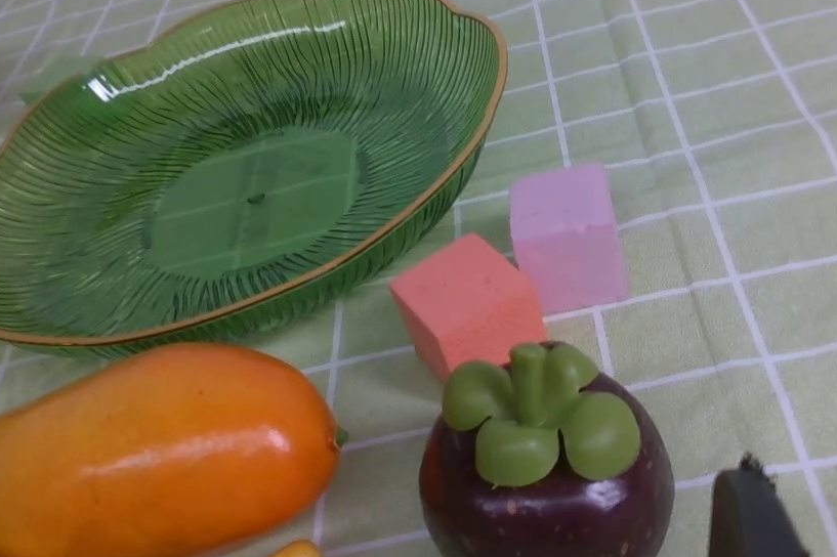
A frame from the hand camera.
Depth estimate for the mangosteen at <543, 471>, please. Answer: Maybe 0.211 m.
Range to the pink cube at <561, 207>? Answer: I'd estimate 0.314 m.
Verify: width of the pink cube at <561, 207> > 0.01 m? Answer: yes
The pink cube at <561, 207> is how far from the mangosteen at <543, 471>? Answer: Around 0.126 m, point to point.
